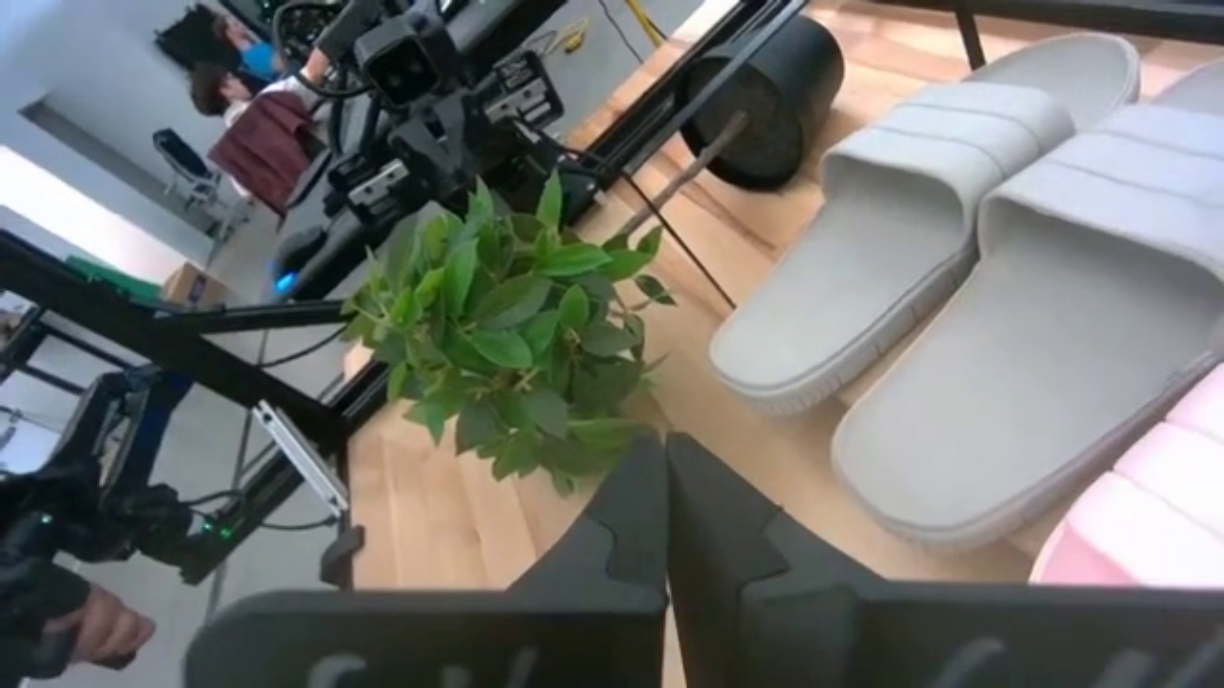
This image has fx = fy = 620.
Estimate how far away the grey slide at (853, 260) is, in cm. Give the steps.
Real size ≈ 25.9 cm
Opposite edges: (732, 389), (1065, 36)
Size in the image = sqrt((1065 - 732)^2 + (389 - 36)^2) = 485 px
Distance = focal length * real size / size in the image = 620 * 25.9 / 485 = 33.1 cm
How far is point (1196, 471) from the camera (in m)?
0.186
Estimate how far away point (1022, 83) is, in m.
0.328
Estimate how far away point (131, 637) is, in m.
0.637
